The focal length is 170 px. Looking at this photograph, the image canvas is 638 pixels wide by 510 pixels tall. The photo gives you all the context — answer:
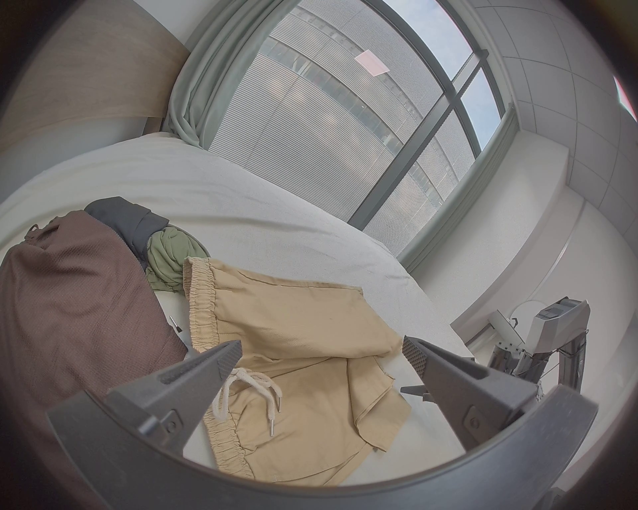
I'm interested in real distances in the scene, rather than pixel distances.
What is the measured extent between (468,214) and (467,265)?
615 millimetres

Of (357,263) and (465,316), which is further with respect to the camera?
(465,316)

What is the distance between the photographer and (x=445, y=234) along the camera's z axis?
5.594 ft

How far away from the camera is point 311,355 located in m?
0.20

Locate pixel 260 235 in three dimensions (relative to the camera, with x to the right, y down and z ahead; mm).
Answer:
(-158, -54, 454)

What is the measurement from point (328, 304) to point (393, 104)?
5.065ft

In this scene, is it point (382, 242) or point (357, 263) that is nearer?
point (357, 263)

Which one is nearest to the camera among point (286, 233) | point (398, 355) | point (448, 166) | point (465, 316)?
point (398, 355)

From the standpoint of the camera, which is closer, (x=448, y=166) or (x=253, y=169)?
(x=253, y=169)

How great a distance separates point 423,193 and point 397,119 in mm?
740

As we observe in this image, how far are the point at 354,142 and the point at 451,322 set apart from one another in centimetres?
202.2

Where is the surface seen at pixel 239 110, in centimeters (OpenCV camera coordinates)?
(-48.4, -88.5, 79.8)

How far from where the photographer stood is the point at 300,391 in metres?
0.20

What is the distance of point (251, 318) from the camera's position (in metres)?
0.17

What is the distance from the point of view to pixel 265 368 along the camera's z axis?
187 millimetres

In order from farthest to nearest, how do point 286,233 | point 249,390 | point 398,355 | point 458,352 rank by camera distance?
point 458,352, point 286,233, point 398,355, point 249,390

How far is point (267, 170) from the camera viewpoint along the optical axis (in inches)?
43.39

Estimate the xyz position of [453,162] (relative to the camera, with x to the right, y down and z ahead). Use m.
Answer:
(1.388, -0.956, 1.363)

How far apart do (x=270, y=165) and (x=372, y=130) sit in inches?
32.36

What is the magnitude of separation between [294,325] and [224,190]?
53.7cm

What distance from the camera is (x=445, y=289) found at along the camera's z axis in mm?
1669

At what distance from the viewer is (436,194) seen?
60.52 inches

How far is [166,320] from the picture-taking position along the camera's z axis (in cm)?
15.7
